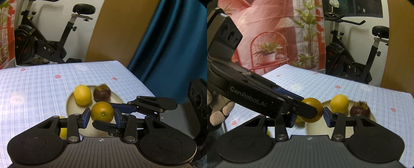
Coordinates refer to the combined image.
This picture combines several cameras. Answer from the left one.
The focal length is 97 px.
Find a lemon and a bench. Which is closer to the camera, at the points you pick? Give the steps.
Lemon: at (82, 95), depth ~ 26.3 cm
Bench: at (38, 84), depth ~ 29.5 cm
Compare the depths: 26.3 < 29.5
Answer: lemon
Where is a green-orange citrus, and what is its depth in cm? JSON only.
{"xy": [102, 112], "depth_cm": 14.9}
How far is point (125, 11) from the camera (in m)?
0.426
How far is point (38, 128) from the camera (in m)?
0.067
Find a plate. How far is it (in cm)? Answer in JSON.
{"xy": [70, 109], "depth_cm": 26.0}
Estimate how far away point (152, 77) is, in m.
0.545
